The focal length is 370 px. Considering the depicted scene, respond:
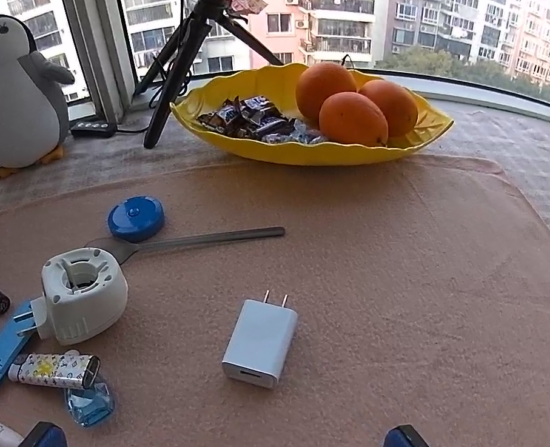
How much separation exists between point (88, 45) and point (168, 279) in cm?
33.2

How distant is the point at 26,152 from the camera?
390mm

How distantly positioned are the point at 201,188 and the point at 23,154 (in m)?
0.25

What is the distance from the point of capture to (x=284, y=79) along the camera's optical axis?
476 mm

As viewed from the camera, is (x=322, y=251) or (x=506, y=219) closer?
(x=322, y=251)

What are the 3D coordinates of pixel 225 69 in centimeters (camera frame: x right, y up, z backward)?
(-6.5, 23.1, -51.9)

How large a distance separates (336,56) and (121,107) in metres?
0.33

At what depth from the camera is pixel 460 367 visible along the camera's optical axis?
226mm

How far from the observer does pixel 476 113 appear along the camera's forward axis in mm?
564

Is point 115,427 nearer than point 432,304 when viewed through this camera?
Yes

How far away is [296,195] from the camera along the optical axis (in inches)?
13.77

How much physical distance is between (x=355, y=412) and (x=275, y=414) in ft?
0.16

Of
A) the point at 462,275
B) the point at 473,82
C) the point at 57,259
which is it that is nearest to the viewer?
the point at 57,259

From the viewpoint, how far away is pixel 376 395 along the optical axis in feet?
0.69

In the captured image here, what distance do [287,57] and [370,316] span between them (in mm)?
435

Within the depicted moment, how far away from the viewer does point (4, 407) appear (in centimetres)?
18.7

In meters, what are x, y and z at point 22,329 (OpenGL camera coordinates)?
(-0.188, -0.070, -0.225)

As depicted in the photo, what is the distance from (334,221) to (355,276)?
0.06 meters

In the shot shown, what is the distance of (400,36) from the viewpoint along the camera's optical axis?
54.9 centimetres

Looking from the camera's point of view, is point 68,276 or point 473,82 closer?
point 68,276

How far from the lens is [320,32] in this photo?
53.0 cm

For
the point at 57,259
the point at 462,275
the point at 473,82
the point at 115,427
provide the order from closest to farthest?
1. the point at 115,427
2. the point at 57,259
3. the point at 462,275
4. the point at 473,82

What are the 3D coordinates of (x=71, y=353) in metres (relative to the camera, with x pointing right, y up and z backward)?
(-0.136, -0.083, -0.213)
